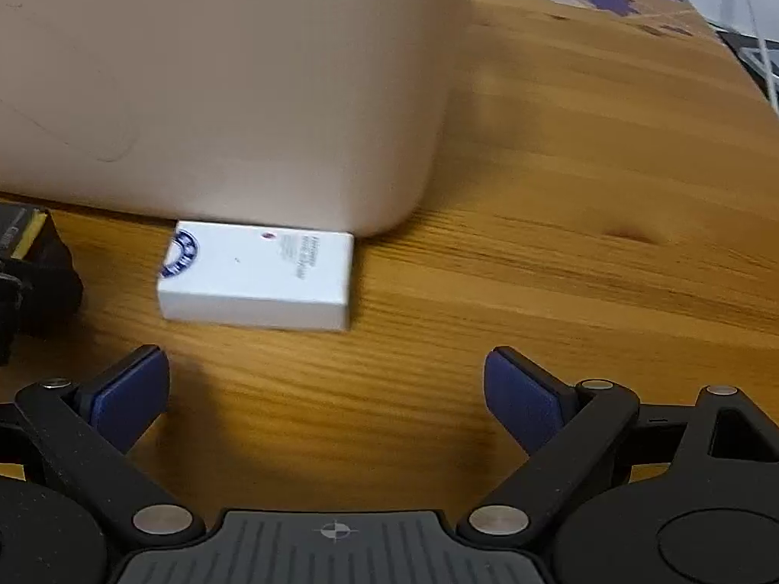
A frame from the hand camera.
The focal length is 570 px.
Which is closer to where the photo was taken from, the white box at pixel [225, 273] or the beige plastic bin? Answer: the beige plastic bin
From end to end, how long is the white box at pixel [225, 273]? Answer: 0.057 meters
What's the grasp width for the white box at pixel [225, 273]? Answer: 0.031 meters
